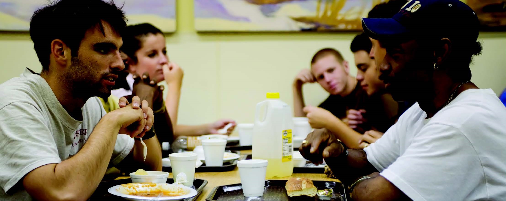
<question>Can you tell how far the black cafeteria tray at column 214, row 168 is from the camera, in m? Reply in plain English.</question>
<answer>It's about 1.82 m away.</answer>
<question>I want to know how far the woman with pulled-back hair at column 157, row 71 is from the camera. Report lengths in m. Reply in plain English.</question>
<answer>About 3.07 m.</answer>
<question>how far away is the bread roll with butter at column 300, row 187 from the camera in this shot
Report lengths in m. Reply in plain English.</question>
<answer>1.47 m, roughly.</answer>
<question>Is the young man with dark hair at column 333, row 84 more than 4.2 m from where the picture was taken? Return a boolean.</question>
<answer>false</answer>
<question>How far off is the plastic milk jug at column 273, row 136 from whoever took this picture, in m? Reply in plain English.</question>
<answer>Its depth is about 1.73 m.</answer>
